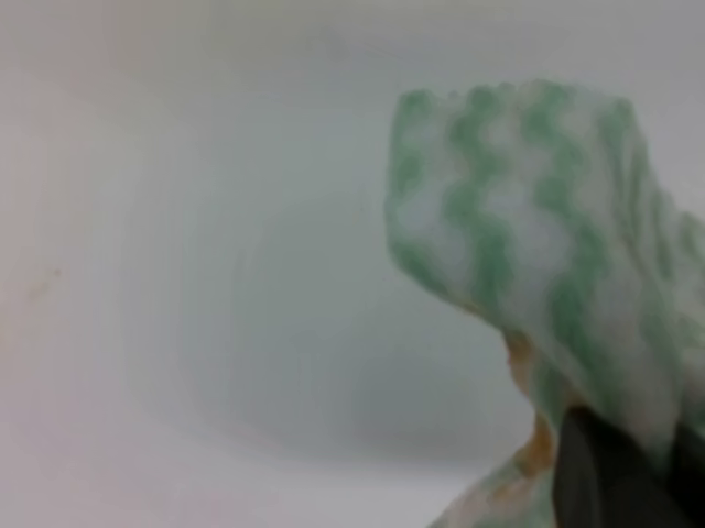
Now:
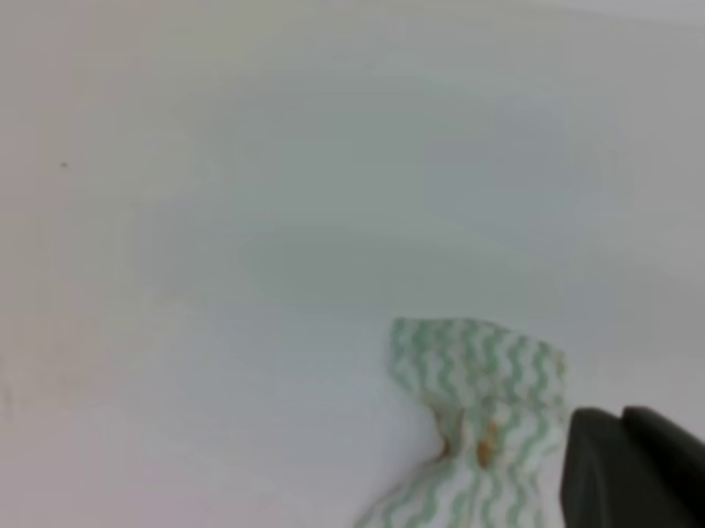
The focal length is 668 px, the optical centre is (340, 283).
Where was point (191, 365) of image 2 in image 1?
[117, 403]
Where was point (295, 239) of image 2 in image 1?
[259, 181]
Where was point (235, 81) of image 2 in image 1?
out of view
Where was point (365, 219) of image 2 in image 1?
[366, 139]
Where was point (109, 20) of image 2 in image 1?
out of view
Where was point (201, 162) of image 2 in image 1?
[96, 54]
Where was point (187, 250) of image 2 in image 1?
[93, 213]
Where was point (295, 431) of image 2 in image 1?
[275, 490]
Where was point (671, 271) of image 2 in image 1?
out of view
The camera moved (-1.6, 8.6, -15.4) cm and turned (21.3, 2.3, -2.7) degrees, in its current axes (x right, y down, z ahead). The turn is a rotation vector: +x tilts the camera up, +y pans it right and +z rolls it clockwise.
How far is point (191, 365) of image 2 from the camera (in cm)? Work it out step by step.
Same point in image 1: (117, 403)
Lens distortion: small
With the camera's turn undone = (117, 403) rotated by (-21.3, -2.3, 2.7) degrees = (37, 682)
Shift in y = 682 - 365 = 317 px
Pixels from centre = 682 - 283 = 399 px
Depth = (focal length × move down - pixels from centre × move ahead) / shift = (668 × 8.6 - 399 × (-15.4)) / 317 = (5744.8 - (-6144.6)) / 317 = 11889.4 / 317 = 37.5 cm
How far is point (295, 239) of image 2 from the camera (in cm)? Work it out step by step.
Same point in image 1: (259, 181)
Lens distortion: small
With the camera's turn undone = (259, 181) rotated by (-21.3, -2.3, 2.7) degrees = (229, 428)
Shift in y = 428 - 239 = 189 px
Pixels from centre = 428 - 283 = 145 px
Depth = (focal length × move down - pixels from centre × move ahead) / shift = (668 × 8.6 - 145 × (-15.4)) / 189 = (5744.8 - (-2233)) / 189 = 7977.8 / 189 = 42.2 cm
